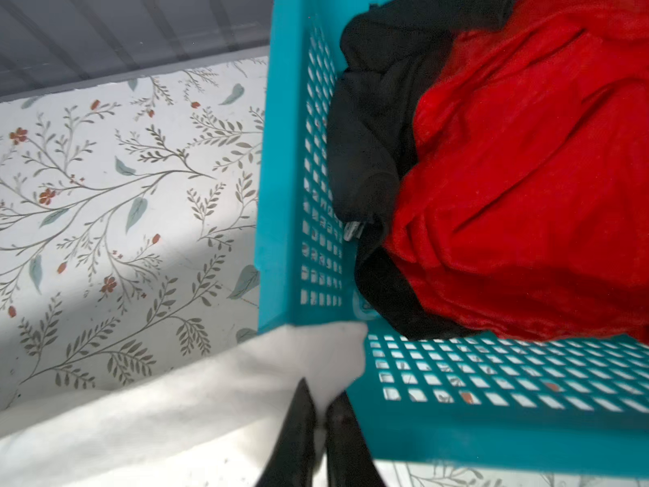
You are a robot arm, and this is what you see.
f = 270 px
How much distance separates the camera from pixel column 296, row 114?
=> 5.1 in.
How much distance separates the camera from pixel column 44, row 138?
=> 10.2 in.
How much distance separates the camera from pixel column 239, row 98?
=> 10.0 in.
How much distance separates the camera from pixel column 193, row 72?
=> 10.4 in.
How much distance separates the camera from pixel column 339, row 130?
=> 6.6 in.
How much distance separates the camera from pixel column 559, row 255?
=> 6.7 in.
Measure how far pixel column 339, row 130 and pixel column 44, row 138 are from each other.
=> 11.8 in.
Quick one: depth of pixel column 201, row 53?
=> 11.4 in.
